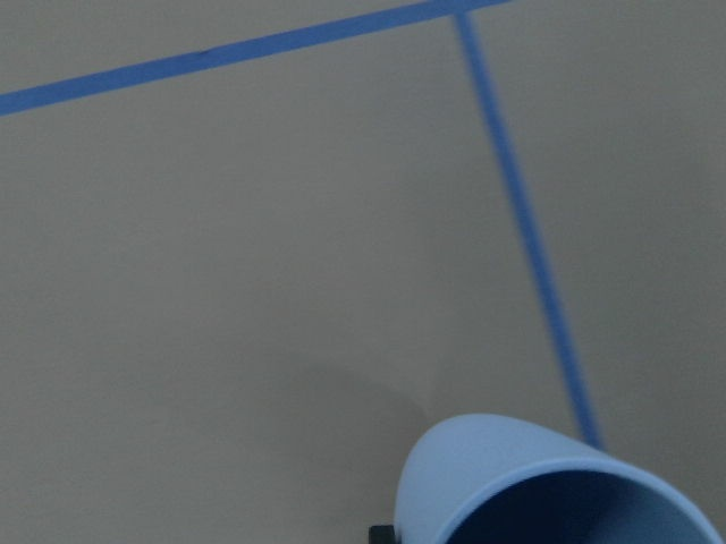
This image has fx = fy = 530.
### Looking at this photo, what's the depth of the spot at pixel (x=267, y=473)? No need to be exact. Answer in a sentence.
The distance between the camera and the spot at pixel (x=267, y=473) comes out to 243 millimetres.

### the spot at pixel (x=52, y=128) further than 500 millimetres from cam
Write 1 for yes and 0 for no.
0

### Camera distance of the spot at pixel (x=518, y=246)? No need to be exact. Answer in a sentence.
The spot at pixel (x=518, y=246) lies at roughly 274 millimetres from the camera.

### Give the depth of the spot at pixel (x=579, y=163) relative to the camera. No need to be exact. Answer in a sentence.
From the lens, the spot at pixel (x=579, y=163) is about 283 millimetres away.

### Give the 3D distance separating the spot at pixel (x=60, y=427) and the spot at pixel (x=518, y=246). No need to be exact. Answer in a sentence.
The distance from the spot at pixel (x=60, y=427) to the spot at pixel (x=518, y=246) is 233 millimetres.

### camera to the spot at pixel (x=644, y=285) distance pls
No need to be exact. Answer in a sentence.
From the look of it, the spot at pixel (x=644, y=285) is 280 millimetres from the camera.

